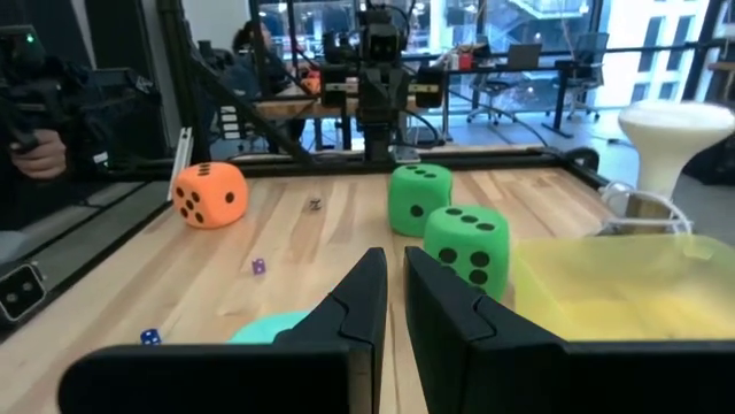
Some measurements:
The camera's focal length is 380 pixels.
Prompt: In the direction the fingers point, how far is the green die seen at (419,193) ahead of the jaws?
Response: Approx. 0.36 m.

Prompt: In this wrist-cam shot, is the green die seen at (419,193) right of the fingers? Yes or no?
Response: Yes.

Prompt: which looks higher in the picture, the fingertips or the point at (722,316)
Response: The fingertips.

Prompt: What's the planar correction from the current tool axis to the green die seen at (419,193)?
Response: Right 0.06 m; down 0.10 m.

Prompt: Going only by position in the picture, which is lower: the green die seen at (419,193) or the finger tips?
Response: The finger tips.

